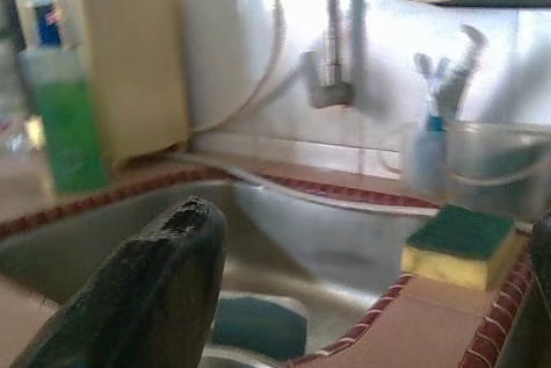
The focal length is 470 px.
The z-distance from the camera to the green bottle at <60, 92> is 52.3 centimeters.
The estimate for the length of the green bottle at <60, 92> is 16.5 centimeters.
